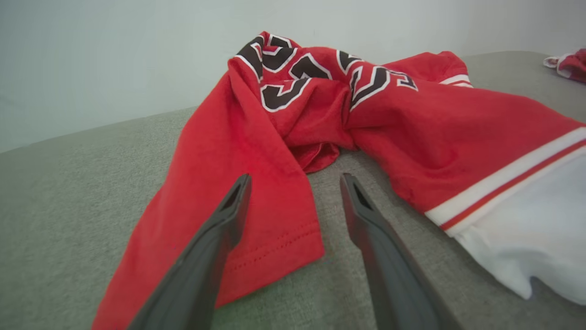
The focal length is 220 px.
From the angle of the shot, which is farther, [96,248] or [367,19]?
[367,19]

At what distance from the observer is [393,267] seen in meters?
0.064

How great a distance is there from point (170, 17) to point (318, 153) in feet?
1.238

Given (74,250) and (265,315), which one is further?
(74,250)

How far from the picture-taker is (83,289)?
0.352ft

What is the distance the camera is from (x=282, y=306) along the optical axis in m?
0.103

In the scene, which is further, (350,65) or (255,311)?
(350,65)

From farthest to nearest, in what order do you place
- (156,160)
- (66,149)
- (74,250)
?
(66,149) → (156,160) → (74,250)

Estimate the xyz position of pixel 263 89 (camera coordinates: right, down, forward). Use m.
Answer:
(-0.022, -0.065, 0.169)

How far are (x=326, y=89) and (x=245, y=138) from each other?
69 millimetres

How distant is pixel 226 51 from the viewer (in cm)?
41.1

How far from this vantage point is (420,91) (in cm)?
14.5

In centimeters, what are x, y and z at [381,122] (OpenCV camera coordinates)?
(6.1, -3.6, 15.0)

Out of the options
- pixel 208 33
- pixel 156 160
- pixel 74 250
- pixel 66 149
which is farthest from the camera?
pixel 208 33

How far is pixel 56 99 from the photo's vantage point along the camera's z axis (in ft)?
1.195

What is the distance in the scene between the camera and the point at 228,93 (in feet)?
0.530

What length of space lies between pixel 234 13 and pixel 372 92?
1.204ft

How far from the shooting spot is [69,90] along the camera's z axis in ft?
1.196

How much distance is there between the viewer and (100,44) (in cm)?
34.6

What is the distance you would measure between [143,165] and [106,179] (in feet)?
0.095

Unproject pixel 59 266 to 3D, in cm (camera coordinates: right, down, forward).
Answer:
(-13.1, 5.1, 11.6)

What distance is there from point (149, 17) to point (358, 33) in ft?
1.304

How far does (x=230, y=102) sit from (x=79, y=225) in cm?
12.9
